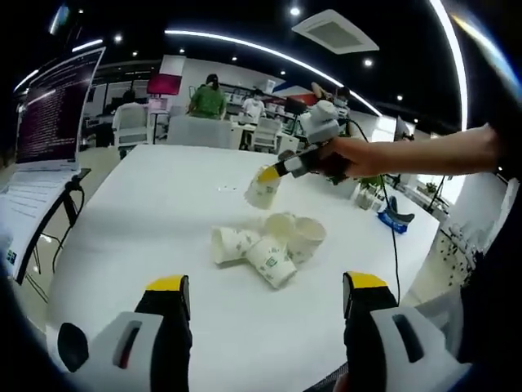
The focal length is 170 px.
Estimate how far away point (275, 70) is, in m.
4.360
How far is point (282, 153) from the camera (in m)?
1.106
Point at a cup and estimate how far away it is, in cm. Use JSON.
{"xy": [267, 256], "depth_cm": 30.0}
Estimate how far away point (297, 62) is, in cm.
331.0
